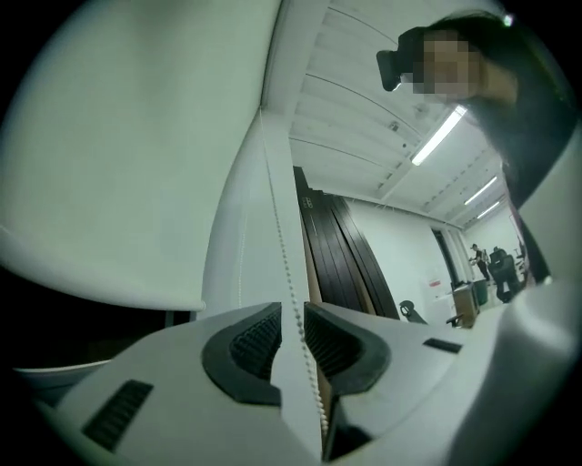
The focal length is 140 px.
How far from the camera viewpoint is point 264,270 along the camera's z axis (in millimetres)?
305

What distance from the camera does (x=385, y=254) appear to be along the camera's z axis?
1.949m

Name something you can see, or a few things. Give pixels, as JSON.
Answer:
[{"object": "pale blind", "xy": [126, 154]}, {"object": "bead chain", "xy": [282, 251]}]

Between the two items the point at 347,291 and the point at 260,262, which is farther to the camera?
the point at 347,291

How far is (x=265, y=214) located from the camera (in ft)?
1.259

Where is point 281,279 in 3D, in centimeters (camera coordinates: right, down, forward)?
(-2.6, 10.6, 30.5)

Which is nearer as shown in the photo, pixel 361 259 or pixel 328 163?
pixel 361 259

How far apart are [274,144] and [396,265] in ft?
7.856

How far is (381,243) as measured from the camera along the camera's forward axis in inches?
80.95

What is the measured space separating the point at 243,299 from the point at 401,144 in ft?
8.510

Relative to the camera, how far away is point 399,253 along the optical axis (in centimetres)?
204.5

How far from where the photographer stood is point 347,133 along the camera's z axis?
56.91 inches

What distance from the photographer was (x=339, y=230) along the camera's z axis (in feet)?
2.154

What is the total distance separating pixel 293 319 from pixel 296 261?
5.31 inches

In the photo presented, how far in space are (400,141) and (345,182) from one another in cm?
109.7

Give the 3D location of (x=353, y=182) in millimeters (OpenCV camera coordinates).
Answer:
(1050, -895, 2187)

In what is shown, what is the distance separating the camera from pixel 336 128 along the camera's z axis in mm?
1396

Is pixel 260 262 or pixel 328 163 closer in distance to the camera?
pixel 260 262
